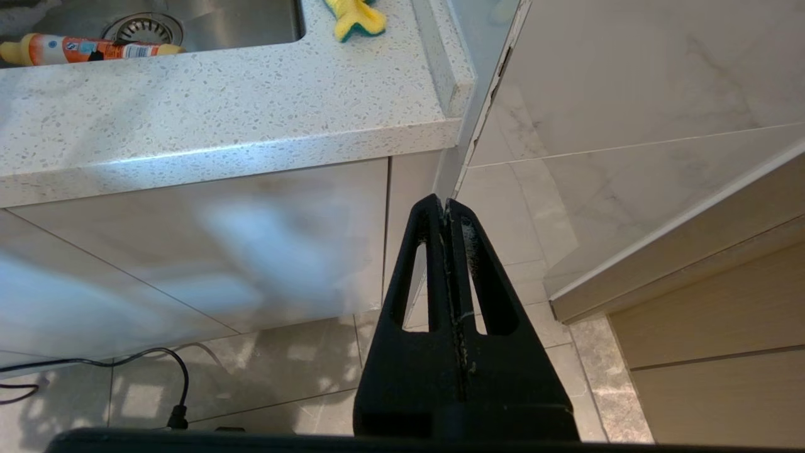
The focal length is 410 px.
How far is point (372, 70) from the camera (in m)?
0.346
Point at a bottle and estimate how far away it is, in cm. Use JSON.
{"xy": [43, 49], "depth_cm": 55.0}
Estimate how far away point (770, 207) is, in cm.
52.2
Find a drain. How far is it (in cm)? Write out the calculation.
Pixel: (149, 27)
Edges: (112, 25), (181, 30)
Size in pixels = √((181 - 112)² + (30 - 25)²) = 69 px
Physical size ≈ 11.1 cm
Distance from the camera = focal length × physical size / size in pixels = 410 × 11.1 / 69 = 66.0 cm
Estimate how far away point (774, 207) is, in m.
0.518
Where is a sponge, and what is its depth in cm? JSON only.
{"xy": [365, 19], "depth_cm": 34.5}
